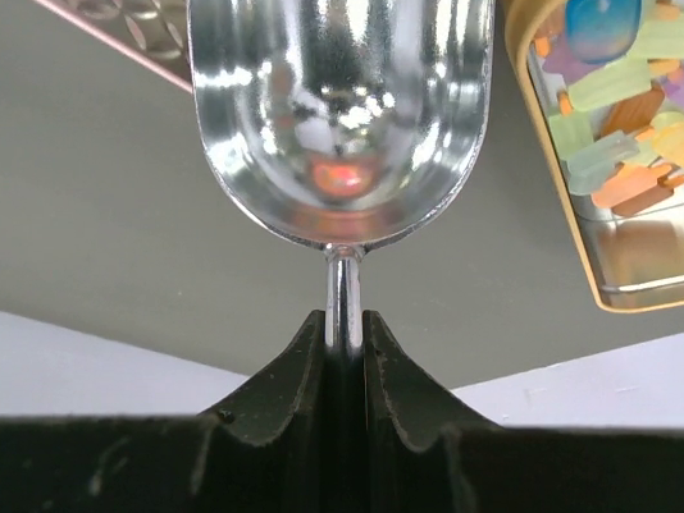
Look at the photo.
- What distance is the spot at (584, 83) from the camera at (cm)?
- Looks like 17.9cm.
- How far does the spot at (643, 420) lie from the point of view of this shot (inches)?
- That's 15.5in.
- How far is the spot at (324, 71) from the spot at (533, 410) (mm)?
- I'd say 447mm.
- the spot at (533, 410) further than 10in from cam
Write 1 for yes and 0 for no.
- 1
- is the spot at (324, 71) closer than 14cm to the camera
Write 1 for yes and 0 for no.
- 1
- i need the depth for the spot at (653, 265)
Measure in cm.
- It's 24.1cm away.
